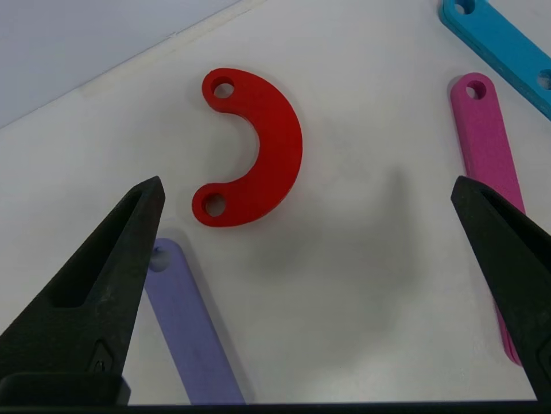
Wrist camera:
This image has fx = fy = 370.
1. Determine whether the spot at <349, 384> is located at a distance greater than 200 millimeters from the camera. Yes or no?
no
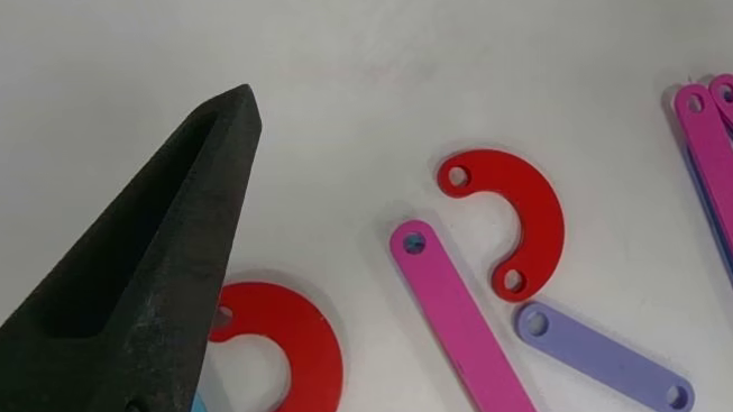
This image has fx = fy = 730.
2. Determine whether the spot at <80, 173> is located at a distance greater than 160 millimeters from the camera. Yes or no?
yes
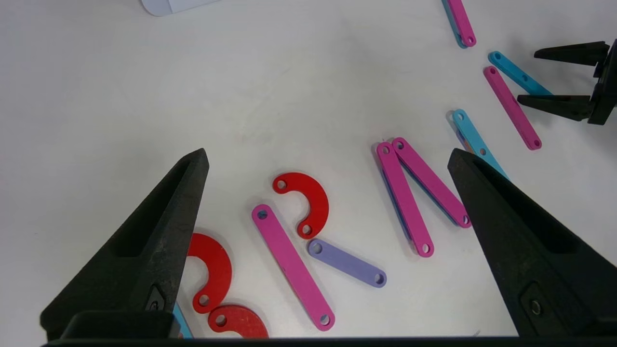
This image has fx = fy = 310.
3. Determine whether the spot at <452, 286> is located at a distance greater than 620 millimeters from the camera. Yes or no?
no
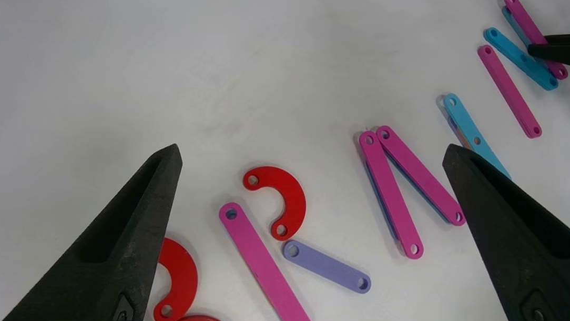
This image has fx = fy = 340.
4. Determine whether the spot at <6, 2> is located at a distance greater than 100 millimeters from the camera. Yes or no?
yes
